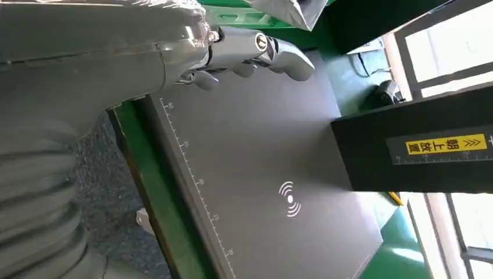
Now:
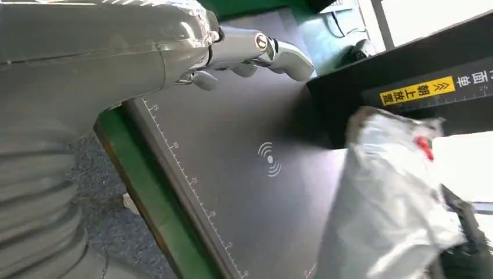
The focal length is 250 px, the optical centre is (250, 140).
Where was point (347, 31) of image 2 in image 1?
[372, 70]
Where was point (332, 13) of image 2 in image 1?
[358, 54]
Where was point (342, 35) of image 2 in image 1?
[366, 75]
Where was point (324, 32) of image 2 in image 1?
[349, 71]
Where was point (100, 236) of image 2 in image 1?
[110, 251]
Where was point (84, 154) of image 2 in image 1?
[105, 168]
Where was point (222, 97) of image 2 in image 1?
[249, 135]
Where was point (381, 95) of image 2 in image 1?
[407, 143]
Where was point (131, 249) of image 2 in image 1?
[138, 266]
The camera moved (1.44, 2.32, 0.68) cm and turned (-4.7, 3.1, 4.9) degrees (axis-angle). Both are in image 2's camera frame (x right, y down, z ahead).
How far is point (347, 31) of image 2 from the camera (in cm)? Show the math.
Match in image 1: (372, 70)
Lens distortion: small
With the camera's turn undone = (372, 70) rotated by (4.7, -3.1, -4.9) degrees = (352, 40)
Disparity in y = 40 − 31 = 9 px, too small to triangulate
Estimated depth ≈ 63.8 cm
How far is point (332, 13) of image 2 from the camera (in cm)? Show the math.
Match in image 1: (358, 54)
Lens distortion: small
With the camera's turn undone = (358, 54) rotated by (4.7, -3.1, -4.9) degrees = (337, 24)
Disparity in y = 24 − 13 = 11 px
Pixels from centre = 24 − 140 = -116 px
Depth = (focal length × move down − pixels from centre × move ahead) / disparity = (250 × 2.32 − (-116) × 0.68) / 11 = (580 − (-78.88)) / 11 = 658.88 / 11 = 59.9 cm
